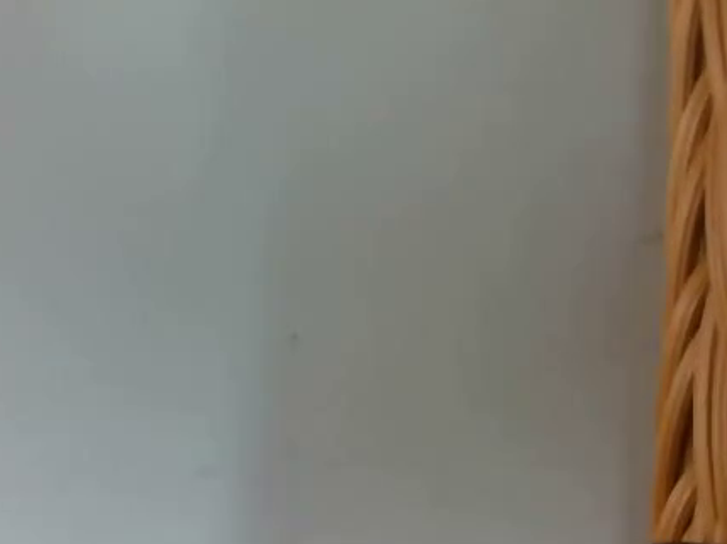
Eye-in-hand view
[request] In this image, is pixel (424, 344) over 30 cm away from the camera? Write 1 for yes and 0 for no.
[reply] 0
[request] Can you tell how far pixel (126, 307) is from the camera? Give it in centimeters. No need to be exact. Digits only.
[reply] 18
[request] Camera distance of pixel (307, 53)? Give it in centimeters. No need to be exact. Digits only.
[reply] 19
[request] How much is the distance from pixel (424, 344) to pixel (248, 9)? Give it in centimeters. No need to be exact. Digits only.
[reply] 7
